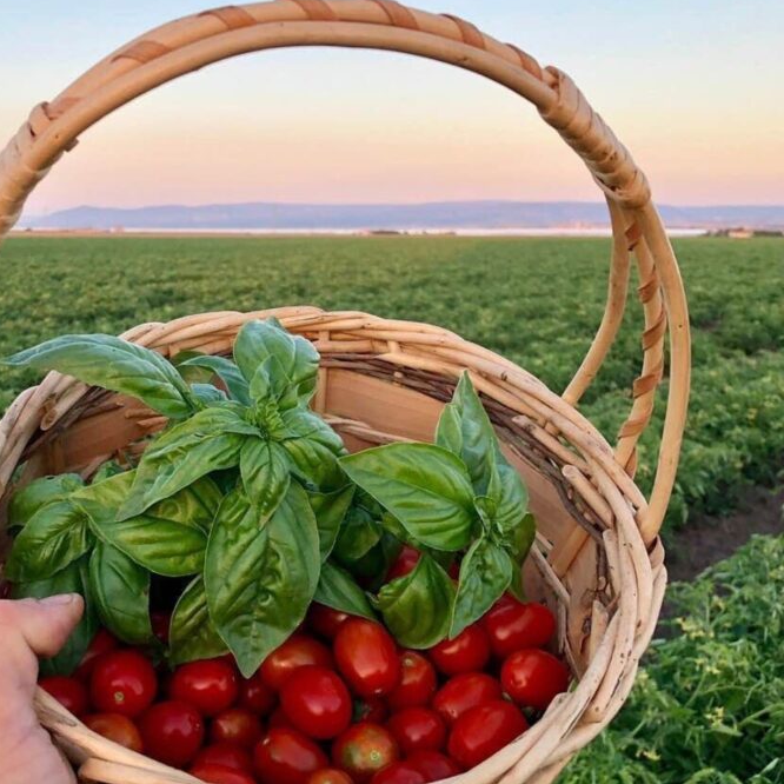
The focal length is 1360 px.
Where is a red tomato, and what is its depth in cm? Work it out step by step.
Position in the image: (366, 657)
Edge pixels: (350, 618), (384, 693)
Size in pixels = √((384 − 350)² + (693 − 618)²) = 82 px
Real size ≈ 3.9 cm
Depth = focal length × real size / size in pixels = 1360 × 3.9 / 82 = 64.7 cm
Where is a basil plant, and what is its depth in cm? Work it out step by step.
Position in the image: (264, 507)
Edge pixels: (14, 493), (532, 526)
Size in pixels = √((532 − 14)² + (526 − 493)²) = 519 px
Real size ≈ 24.7 cm
Depth = focal length × real size / size in pixels = 1360 × 24.7 / 519 = 64.7 cm
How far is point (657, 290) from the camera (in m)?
0.658
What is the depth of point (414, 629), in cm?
66.2
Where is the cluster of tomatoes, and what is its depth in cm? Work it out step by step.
Position in the image: (330, 704)
Edge pixels: (47, 690), (566, 686)
Size in pixels = √((566 − 47)² + (690 − 686)²) = 519 px
Real size ≈ 24.6 cm
Depth = focal length × real size / size in pixels = 1360 × 24.6 / 519 = 64.5 cm
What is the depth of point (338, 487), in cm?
66.6
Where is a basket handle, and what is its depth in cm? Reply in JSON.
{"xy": [301, 32], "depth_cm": 54.1}
